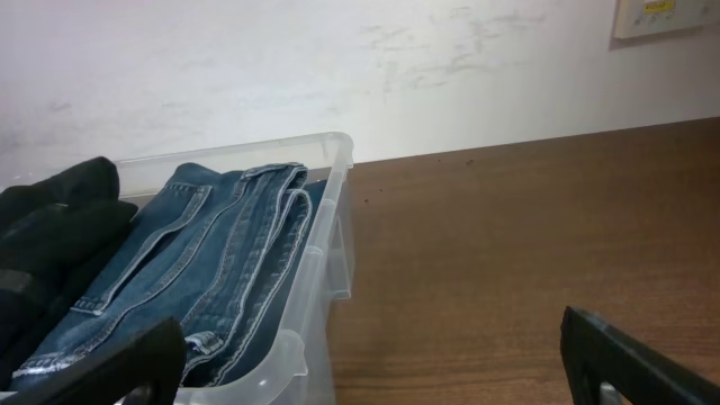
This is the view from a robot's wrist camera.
How far from the camera would you say the point at (260,296) is (cm)? A rough figure will do.
Answer: ~22 centimetres
What depth would a depth sensor at the camera report for the point at (352,47) (cm)? A rough figure will do.
Answer: ~54 centimetres
In this image, which is closer: the point at (110,88) or the point at (213,162)?
Answer: the point at (213,162)
How far away does the point at (662,286) sit from the point where this was shot (cm)? A rough figure will do.
Answer: ~31 centimetres
Need depth of the point at (563,82) from the camera. [cm] A rough figure will do.
Answer: ~55 centimetres
